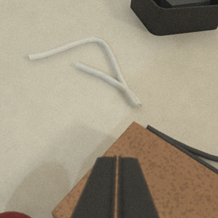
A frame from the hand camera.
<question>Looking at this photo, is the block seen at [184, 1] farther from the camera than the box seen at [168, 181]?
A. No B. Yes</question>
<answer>B</answer>
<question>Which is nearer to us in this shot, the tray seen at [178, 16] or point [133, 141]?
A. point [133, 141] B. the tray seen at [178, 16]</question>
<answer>A</answer>
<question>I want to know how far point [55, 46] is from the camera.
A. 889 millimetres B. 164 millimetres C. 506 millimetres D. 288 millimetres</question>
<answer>D</answer>
